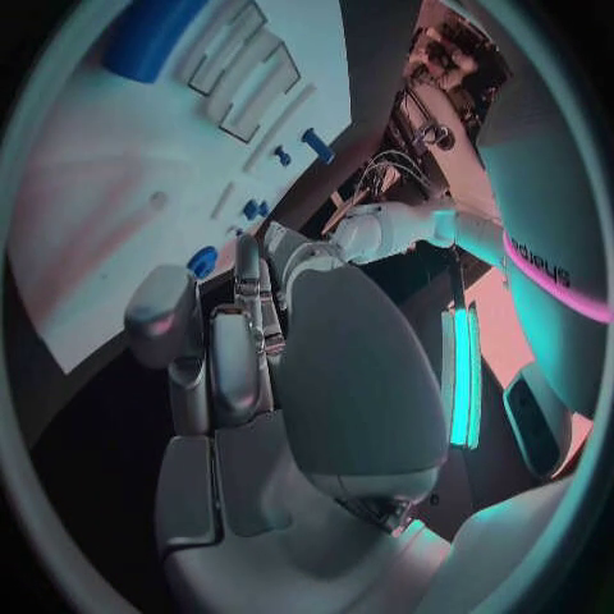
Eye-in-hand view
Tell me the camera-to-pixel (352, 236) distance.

about 41.7 centimetres

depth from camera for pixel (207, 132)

about 10.0 centimetres

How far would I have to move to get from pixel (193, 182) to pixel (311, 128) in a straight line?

about 16.2 centimetres

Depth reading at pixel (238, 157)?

about 15.2 centimetres

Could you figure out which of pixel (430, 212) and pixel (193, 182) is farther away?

pixel (430, 212)

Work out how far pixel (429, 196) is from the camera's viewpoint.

about 51.4 centimetres

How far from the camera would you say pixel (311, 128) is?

about 18.7 centimetres

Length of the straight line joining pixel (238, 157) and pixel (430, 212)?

about 53.2 centimetres

